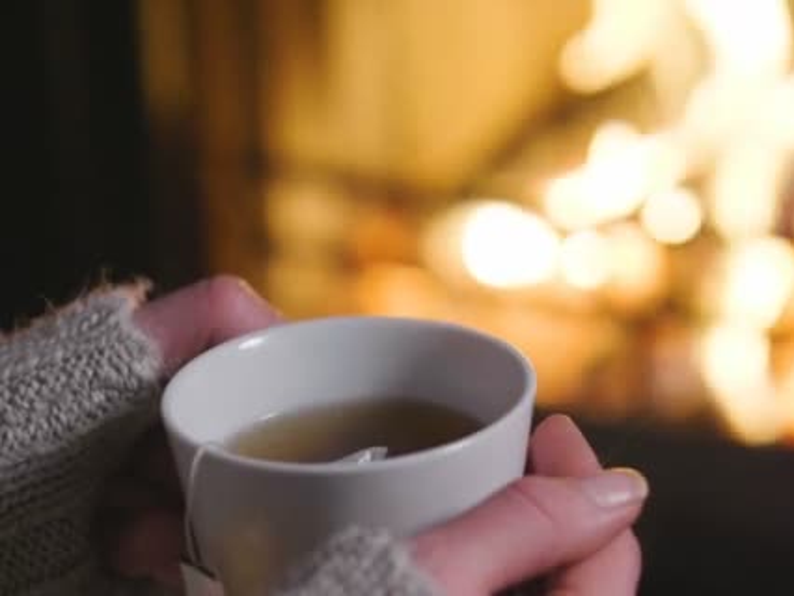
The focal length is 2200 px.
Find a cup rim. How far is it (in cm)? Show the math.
Location: (343, 468)
Edge pixels: (161, 408), (533, 386)
Apparent span = √((533 - 161)² + (408 - 386)²) = 373 px
Real span ≈ 9.5 cm
Distance from the camera = focal length · real span / apparent span = 2200 · 9.5 / 373 = 56.0 cm
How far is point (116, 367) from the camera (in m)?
0.60
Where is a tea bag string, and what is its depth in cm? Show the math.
Location: (191, 505)
Edge pixels: (191, 563), (202, 444)
Apparent span = √((202 - 191)² + (563 - 444)²) = 120 px
Real span ≈ 3.1 cm
Distance from the camera = focal length · real span / apparent span = 2200 · 3.1 / 120 = 56.8 cm
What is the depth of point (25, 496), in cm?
60.0
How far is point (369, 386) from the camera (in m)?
0.61
